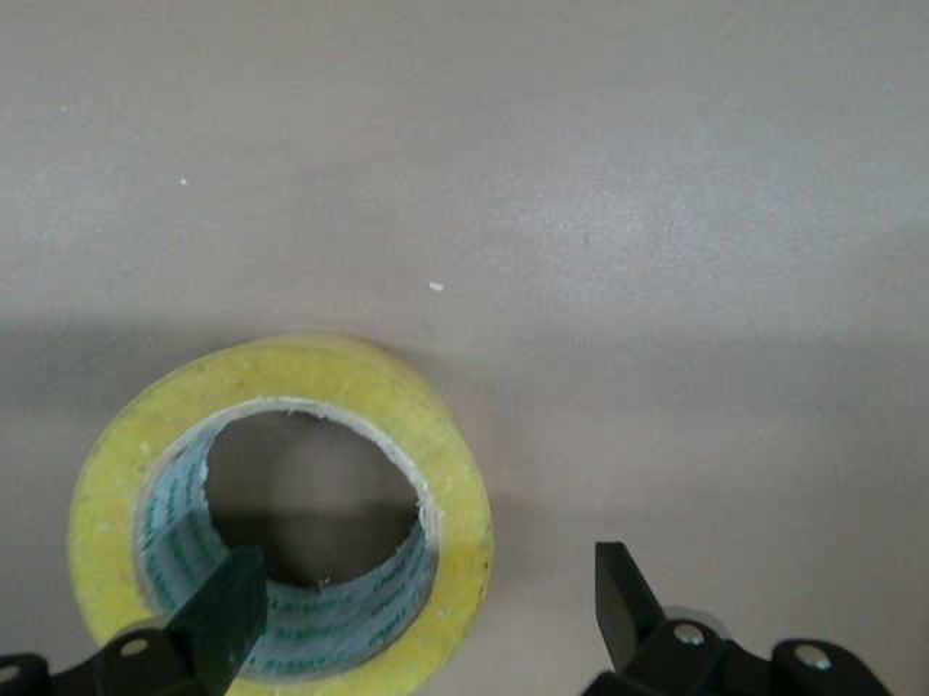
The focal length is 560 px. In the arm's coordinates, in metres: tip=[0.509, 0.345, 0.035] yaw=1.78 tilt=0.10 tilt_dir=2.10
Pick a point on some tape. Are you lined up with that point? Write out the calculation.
Tape: at (375, 634)
Spot straight below the gripper: (431, 554)
Offset right in the image ≈ -0.017 m
Offset up in the image ≈ -0.022 m
Image right, in the arm's axes = (cos(yaw), sin(yaw)) = (cos(1.78), sin(1.78)) = (-0.208, 0.978)
Image up, in the arm's axes = (-sin(yaw), cos(yaw)) = (-0.978, -0.208)
Move = offset right × image right + offset up × image up = -0.017 × (-0.208, 0.978) + (-0.022) × (-0.978, -0.208) = (0.025, -0.012) m
New position = tip + move = (0.509, 0.345) + (0.025, -0.012) = (0.534, 0.333) m
Distance to move = √(0.025² + (-0.012)²) = 0.028 m
Lined up (within 0.02 m)? 0.028 ≥ 0.02, so no
